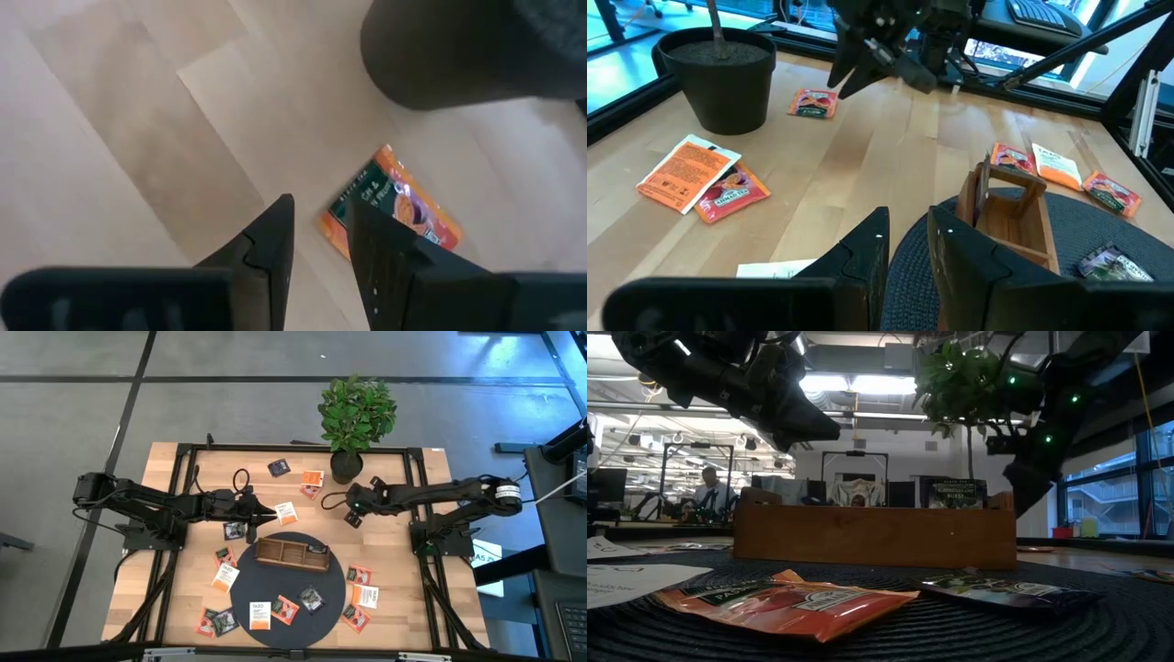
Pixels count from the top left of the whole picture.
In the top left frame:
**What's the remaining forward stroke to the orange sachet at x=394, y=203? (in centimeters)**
Approximately 6.2 centimeters.

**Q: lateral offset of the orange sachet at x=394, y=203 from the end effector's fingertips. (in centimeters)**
5.0 centimeters right, more or less.

